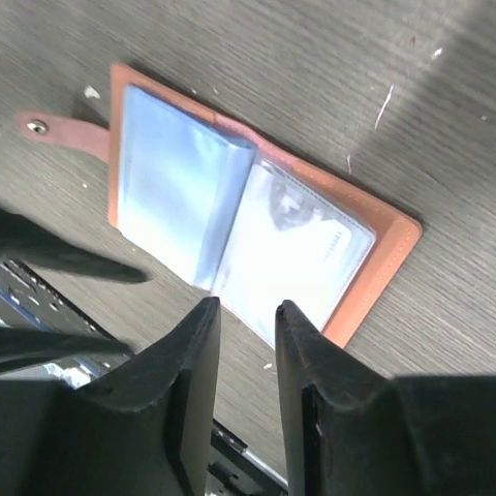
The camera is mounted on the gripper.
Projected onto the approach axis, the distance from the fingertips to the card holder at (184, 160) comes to 87 mm.
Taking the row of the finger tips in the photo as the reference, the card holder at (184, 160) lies above it.
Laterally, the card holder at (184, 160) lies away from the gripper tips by 29 mm left.
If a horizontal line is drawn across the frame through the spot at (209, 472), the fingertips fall above it.
